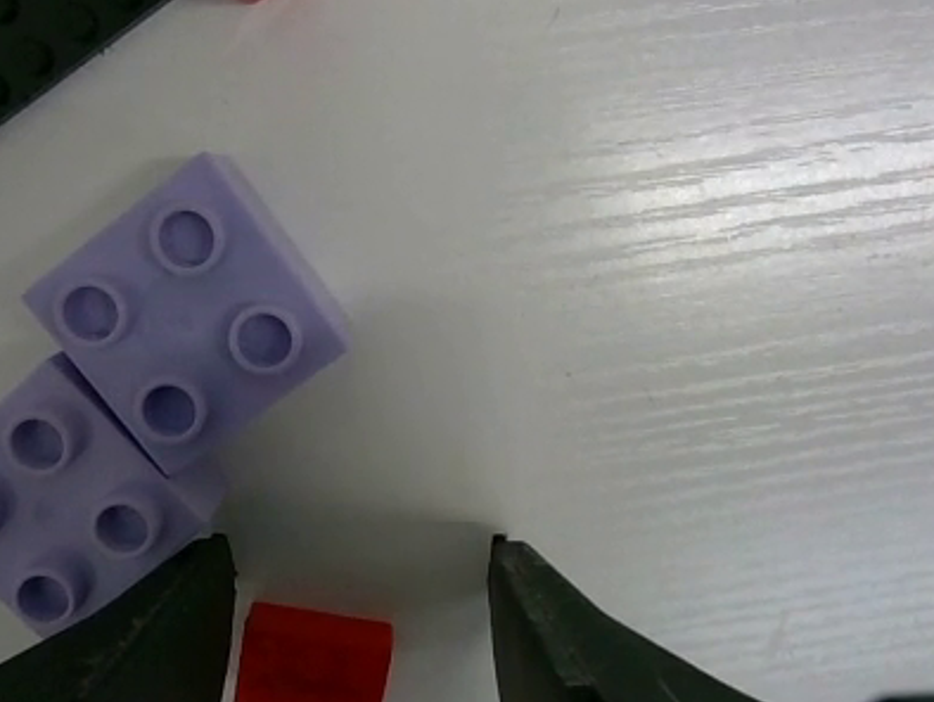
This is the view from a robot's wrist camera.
Pushed sideways the short way to the frame's border, which border does the small red lego seen at (x=316, y=667) hit, right or left? left
Would the small red lego seen at (x=316, y=667) have to move rightward in the image to sit directly above or below the pale purple lego seen at (x=62, y=492)? no
Scanning upward from the bottom edge of the image, which of the small red lego seen at (x=316, y=667) or the pale purple lego seen at (x=62, y=492) do you hit last? the pale purple lego
